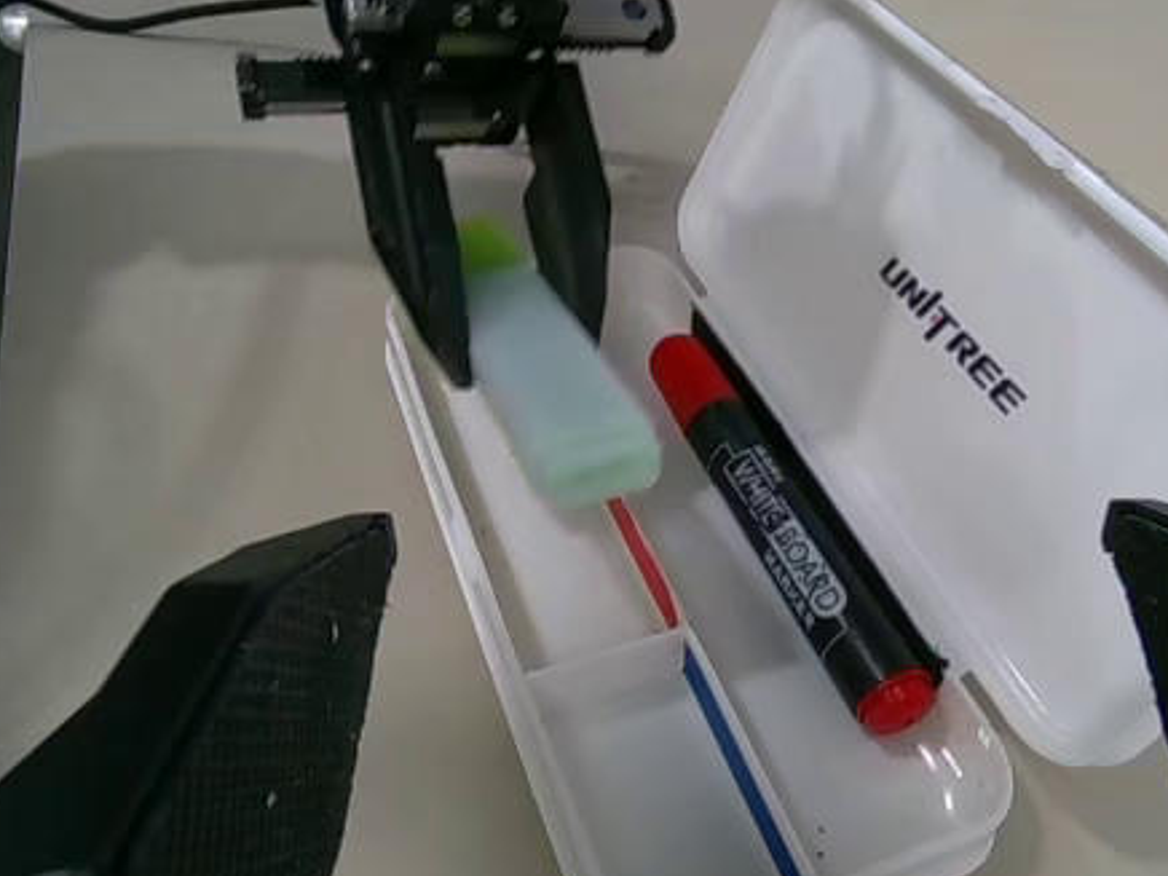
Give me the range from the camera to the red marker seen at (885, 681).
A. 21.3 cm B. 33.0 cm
A
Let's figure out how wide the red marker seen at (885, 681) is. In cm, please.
1.6 cm
